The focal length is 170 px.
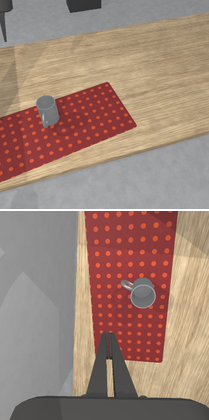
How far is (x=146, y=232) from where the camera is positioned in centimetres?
48.6

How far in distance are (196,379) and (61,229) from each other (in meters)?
1.093

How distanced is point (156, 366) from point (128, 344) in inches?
5.36

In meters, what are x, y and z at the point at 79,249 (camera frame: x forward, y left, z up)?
(0.536, 0.078, 0.205)

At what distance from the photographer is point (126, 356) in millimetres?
657

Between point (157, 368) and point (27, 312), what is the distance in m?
0.667

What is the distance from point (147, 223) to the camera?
1.564 ft

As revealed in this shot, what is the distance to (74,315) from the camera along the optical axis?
1.631 m

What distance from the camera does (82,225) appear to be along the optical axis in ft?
1.667

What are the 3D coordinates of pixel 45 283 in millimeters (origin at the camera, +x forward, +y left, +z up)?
(1006, 346, 185)

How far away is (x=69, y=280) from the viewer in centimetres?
138.3

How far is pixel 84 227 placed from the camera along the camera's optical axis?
50.9cm

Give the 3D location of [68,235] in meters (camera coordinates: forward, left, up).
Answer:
(1.213, 0.257, 0.567)

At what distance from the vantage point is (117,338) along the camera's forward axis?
633 mm

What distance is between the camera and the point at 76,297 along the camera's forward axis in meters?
0.600

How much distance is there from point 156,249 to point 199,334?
31.1 cm
